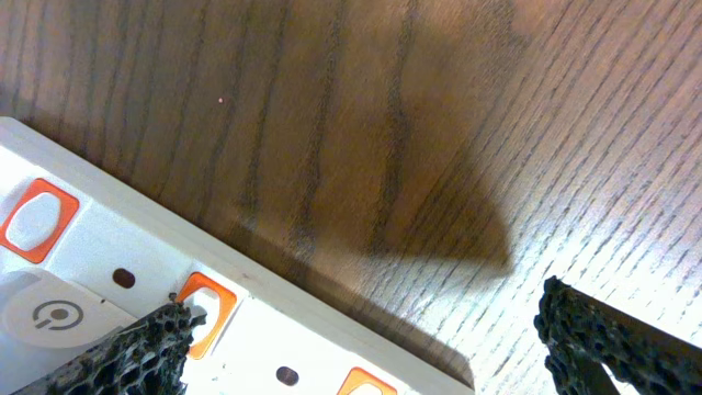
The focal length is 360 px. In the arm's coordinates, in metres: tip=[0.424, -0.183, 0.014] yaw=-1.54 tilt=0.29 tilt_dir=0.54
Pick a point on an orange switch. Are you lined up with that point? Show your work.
Orange switch: at (362, 377)
Spot straight below the gripper: (357, 290)
Offset right in the image ≈ 0.003 m
Offset up in the image ≈ -0.018 m
Image right, in the arm's axes = (cos(yaw), sin(yaw)) = (cos(-1.54), sin(-1.54)) = (0.031, -1.000)
Image up, in the arm's axes = (-sin(yaw), cos(yaw)) = (1.000, 0.031)
Move = offset right × image right + offset up × image up = 0.003 × (0.031, -1.000) + (-0.018) × (1.000, 0.031) = (-0.018, -0.004) m
Target = tip + move = (0.424, -0.183) + (-0.018, -0.004) = (0.406, -0.187) m
Distance to move = √((-0.018)² + (-0.004)²) = 0.018 m
Lined up (within 0.02 m)? 0.018 < 0.02, so yes
